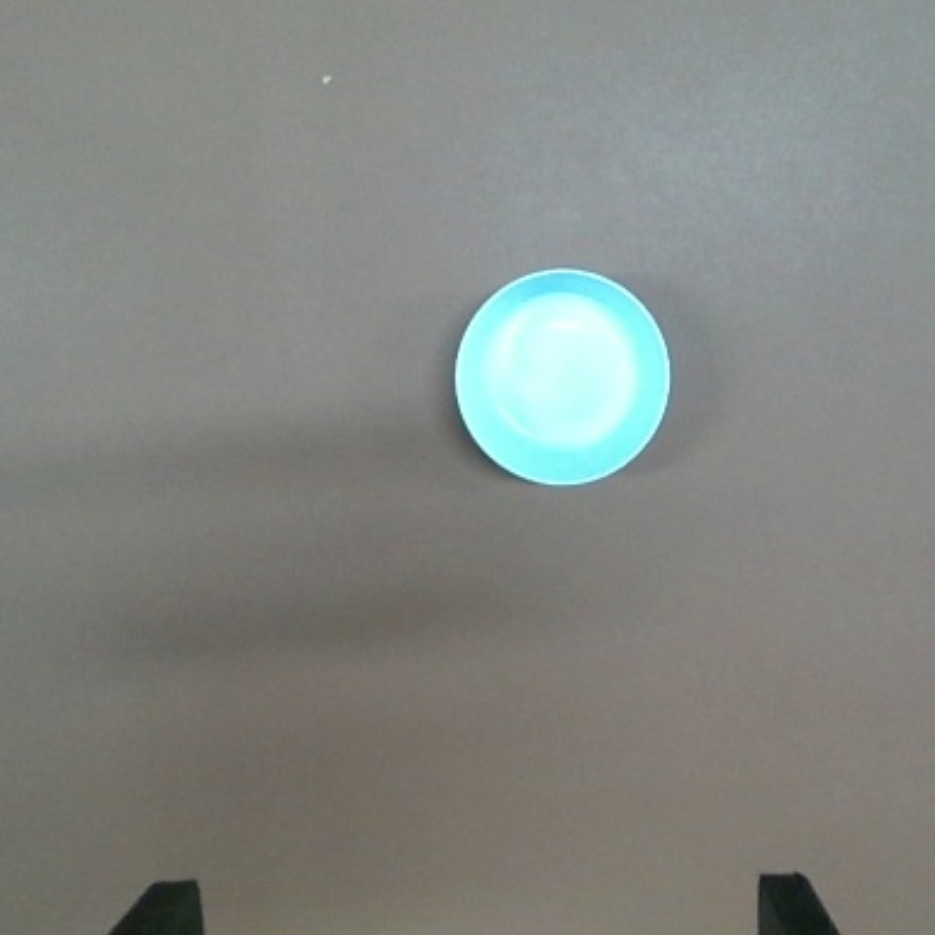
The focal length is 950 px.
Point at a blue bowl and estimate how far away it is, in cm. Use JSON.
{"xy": [563, 376], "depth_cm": 56.8}
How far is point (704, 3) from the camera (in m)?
0.52
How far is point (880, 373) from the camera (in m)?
0.57
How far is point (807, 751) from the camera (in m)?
0.64
